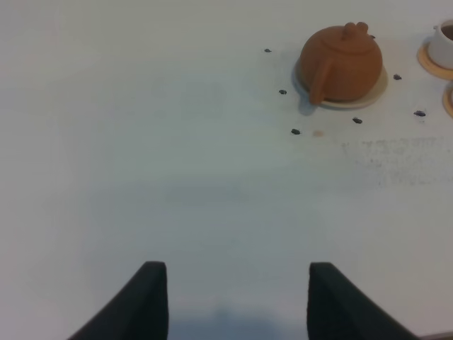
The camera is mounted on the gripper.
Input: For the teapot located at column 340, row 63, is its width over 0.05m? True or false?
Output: true
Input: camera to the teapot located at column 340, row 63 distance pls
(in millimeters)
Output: 431
